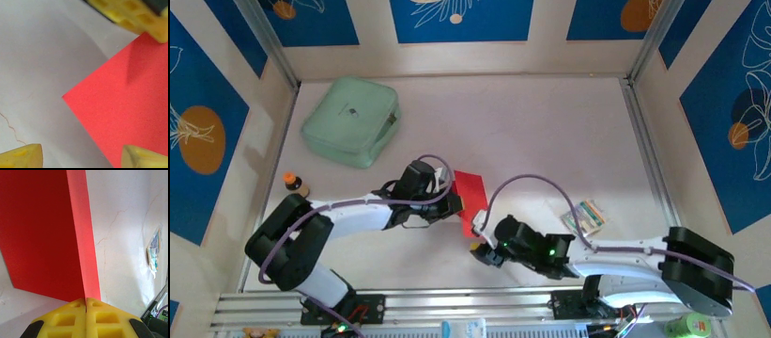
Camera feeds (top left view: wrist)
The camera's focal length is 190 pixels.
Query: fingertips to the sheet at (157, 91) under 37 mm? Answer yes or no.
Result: No
